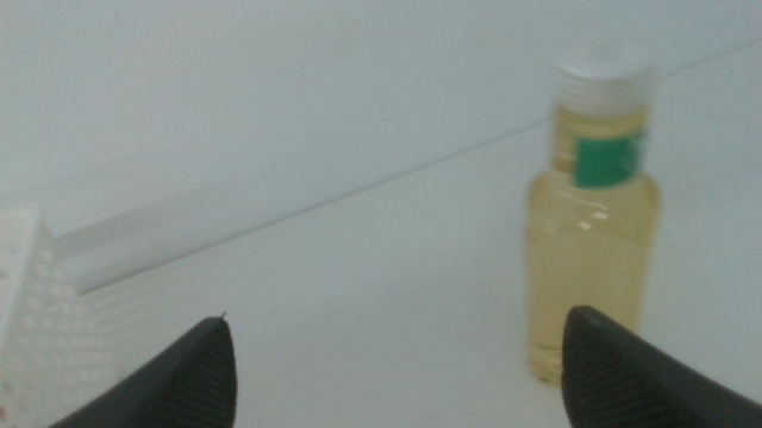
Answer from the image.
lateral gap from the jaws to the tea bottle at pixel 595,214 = 9.7 cm right.
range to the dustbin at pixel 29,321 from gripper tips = 25.7 cm.
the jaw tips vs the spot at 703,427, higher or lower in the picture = Higher.
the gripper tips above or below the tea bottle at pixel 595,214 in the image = Below.
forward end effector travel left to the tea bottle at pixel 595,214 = 13.6 cm.
